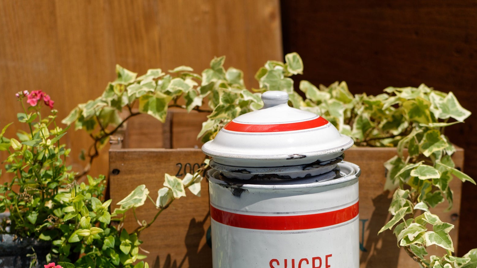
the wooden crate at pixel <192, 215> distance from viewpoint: 783 mm
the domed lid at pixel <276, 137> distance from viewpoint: 662 mm
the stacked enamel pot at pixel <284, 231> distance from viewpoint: 672 mm
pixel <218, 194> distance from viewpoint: 691 mm
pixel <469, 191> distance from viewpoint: 1009 mm
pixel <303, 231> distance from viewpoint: 675 mm
